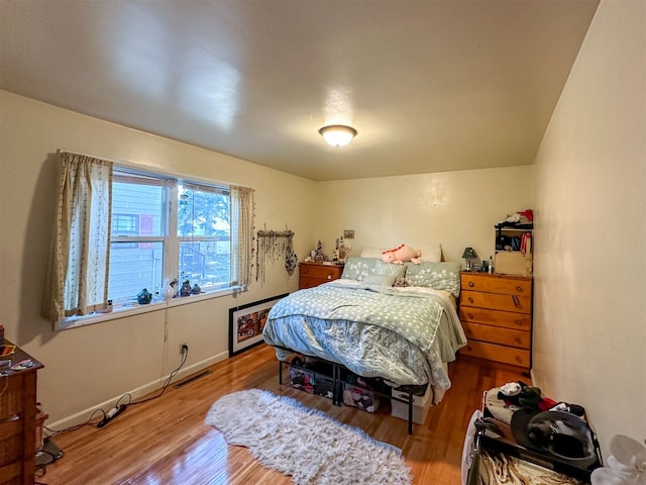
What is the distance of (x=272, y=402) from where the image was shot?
94.3 inches

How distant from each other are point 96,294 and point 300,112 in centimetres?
203

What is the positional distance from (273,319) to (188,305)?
928 millimetres

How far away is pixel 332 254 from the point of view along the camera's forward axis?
4.71 meters

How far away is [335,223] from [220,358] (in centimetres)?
257

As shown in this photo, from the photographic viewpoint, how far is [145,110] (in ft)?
6.61

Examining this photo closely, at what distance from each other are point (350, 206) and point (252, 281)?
6.40 ft

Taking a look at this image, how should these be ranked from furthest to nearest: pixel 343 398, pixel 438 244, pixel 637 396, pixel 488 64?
pixel 438 244, pixel 343 398, pixel 488 64, pixel 637 396

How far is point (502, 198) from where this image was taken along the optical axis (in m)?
3.51

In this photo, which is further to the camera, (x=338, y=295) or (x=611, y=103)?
(x=338, y=295)

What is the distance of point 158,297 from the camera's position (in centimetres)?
268

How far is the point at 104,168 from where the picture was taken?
2.17 meters

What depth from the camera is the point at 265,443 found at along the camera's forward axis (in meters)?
1.94

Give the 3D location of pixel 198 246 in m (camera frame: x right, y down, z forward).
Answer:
(-1.35, 0.04, 3.08)

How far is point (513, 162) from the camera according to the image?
3.28 m

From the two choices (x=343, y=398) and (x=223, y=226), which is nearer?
(x=343, y=398)

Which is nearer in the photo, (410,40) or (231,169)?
(410,40)

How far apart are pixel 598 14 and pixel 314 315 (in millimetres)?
2257

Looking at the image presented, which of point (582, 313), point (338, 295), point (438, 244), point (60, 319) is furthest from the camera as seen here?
point (438, 244)

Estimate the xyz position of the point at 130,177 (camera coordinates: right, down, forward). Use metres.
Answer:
(-1.66, -0.56, 2.46)

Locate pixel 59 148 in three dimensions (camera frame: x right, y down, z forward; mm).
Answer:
(-1854, -663, 2002)

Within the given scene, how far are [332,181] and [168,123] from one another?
2.81 meters

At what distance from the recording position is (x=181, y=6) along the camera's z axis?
1.07 meters
